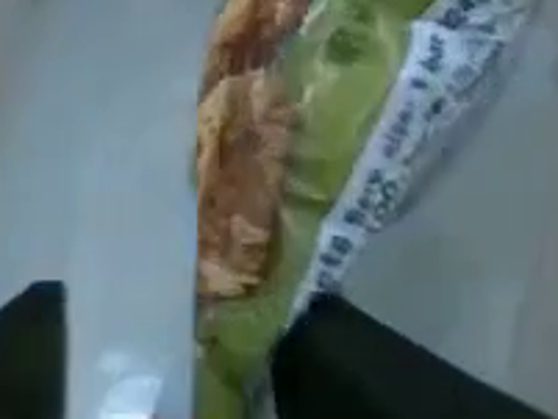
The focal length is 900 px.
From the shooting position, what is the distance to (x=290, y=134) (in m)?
0.091

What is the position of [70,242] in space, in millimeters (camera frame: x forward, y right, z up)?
(204, -48, -8)

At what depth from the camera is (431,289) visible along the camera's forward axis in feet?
0.634

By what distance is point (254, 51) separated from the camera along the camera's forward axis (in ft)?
0.311

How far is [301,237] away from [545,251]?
0.370 ft

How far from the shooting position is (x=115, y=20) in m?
0.215

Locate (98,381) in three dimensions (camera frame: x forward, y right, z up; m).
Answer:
(0.196, -0.040, -0.038)

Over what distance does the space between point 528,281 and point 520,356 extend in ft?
0.049

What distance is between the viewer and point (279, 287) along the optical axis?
3.64 inches

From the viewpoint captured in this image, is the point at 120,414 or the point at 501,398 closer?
the point at 501,398

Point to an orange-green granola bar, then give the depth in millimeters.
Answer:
(337, 76), 90 millimeters

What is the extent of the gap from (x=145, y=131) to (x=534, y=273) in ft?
0.287

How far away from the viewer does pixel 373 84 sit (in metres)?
0.089

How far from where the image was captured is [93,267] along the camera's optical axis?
202 mm

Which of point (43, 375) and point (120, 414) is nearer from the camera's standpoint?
point (43, 375)

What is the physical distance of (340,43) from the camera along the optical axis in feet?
0.295
